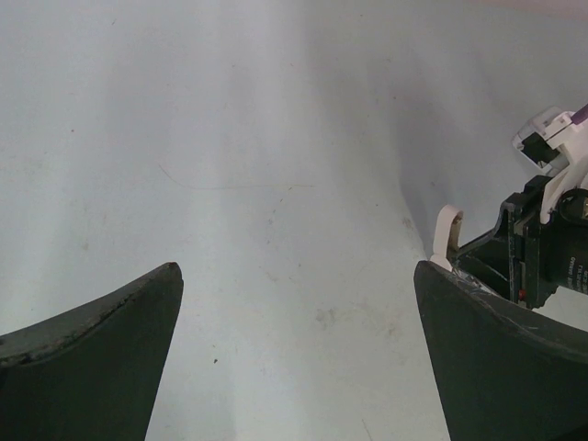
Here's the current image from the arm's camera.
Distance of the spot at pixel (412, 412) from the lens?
356mm
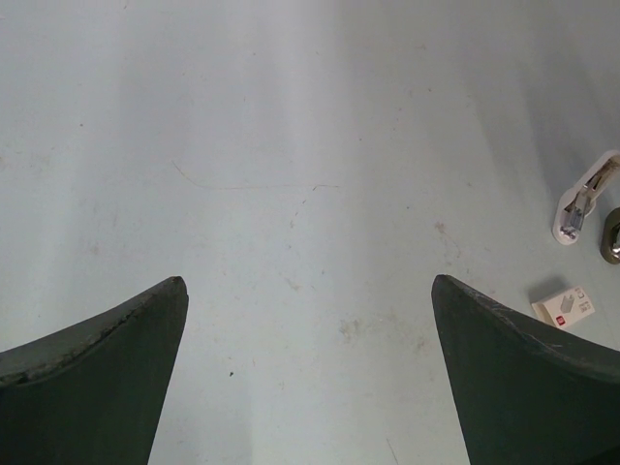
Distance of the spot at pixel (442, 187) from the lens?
454mm
